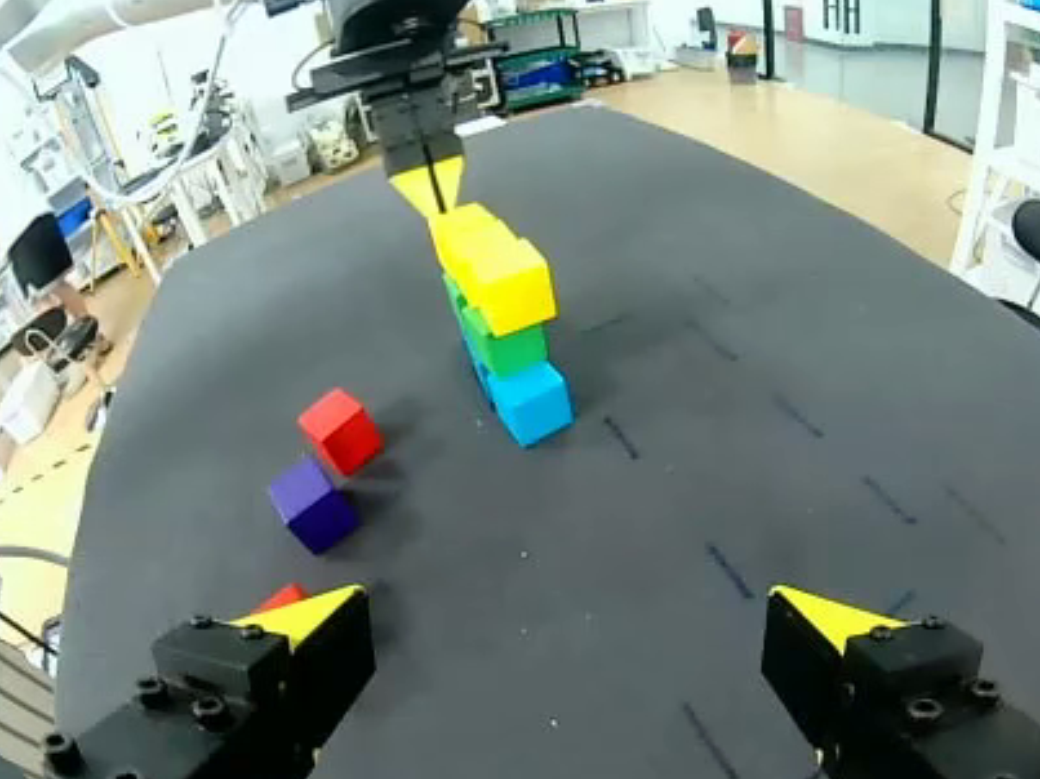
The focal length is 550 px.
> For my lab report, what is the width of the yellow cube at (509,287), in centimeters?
Around 3.8 cm, I'd say.
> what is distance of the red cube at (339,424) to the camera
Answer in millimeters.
Estimated at 261 mm.
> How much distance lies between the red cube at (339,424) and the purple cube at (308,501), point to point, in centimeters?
They're about 5.0 cm apart.
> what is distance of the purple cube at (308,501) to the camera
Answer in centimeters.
I'd estimate 22.5 cm.
